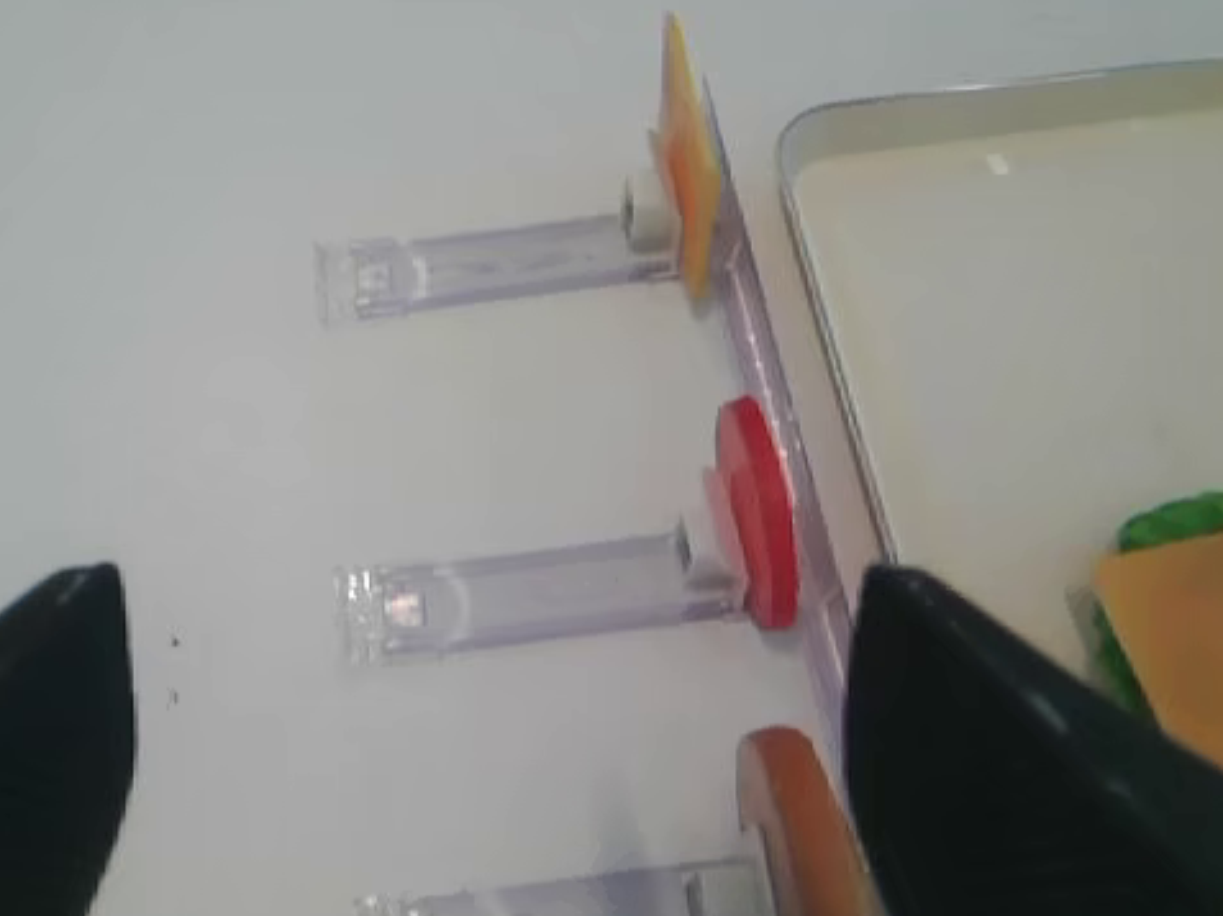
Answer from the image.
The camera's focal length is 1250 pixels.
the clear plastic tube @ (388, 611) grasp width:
3.2 centimeters
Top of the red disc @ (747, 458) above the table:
7.9 centimeters
